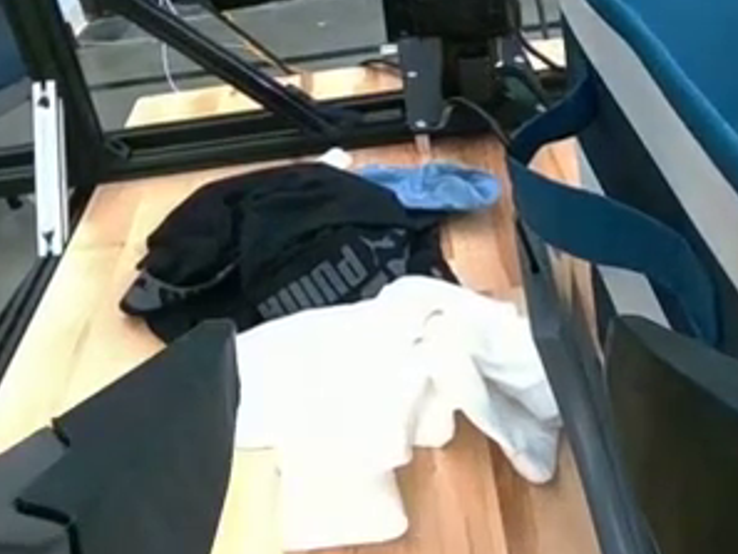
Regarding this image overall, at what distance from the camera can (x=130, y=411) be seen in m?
0.08

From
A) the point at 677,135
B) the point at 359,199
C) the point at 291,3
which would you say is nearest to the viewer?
the point at 677,135

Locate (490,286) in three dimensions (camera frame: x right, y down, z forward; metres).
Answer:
(0.084, 0.006, 0.561)

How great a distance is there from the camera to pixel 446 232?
2.035 feet

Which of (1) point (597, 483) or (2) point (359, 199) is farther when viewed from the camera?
(2) point (359, 199)

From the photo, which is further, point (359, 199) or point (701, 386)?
point (359, 199)

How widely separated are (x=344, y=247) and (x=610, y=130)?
252mm

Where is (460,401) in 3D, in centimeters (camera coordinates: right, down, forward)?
(5.0, 6.6, 44.4)

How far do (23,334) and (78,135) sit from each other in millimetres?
234

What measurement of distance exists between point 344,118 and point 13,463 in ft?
2.42

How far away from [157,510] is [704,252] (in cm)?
18.1

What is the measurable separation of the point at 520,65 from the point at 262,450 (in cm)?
43.7

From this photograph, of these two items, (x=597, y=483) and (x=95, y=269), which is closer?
(x=597, y=483)

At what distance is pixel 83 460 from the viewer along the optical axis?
0.221 feet

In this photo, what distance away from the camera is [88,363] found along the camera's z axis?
22.64 inches

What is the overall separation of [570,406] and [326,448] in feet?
0.56

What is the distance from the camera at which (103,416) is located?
7.6 centimetres

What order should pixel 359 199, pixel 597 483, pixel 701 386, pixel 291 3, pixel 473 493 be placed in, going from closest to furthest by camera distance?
pixel 701 386, pixel 597 483, pixel 473 493, pixel 359 199, pixel 291 3

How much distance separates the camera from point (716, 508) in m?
0.08

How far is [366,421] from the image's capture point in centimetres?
43.8

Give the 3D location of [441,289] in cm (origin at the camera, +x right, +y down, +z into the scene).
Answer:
(4.4, 0.7, 49.3)

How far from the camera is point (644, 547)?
0.29 metres

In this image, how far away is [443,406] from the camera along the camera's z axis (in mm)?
453
